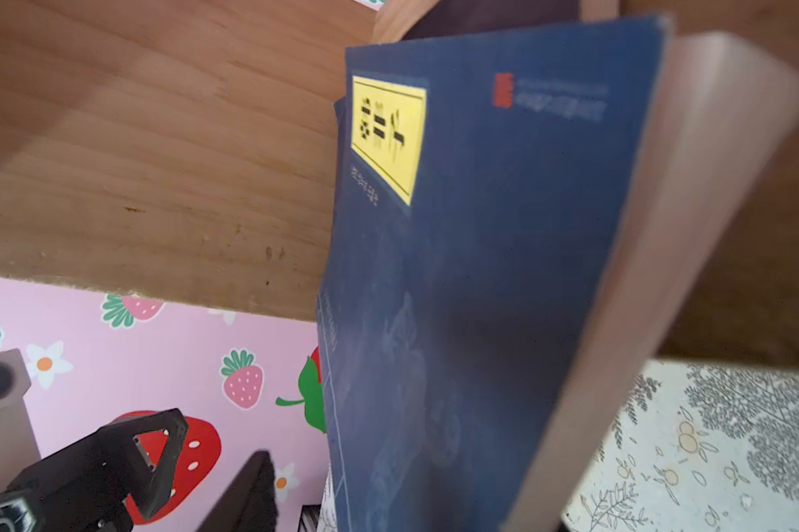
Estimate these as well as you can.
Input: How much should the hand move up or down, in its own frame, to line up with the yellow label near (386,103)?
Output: up: 5.2 cm
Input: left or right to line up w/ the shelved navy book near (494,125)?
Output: right
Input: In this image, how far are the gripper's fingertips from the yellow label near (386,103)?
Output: about 10.8 cm
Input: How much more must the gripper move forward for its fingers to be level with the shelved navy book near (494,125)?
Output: about 2.1 cm
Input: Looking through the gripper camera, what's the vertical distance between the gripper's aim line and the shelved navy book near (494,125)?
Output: up: 6.5 cm
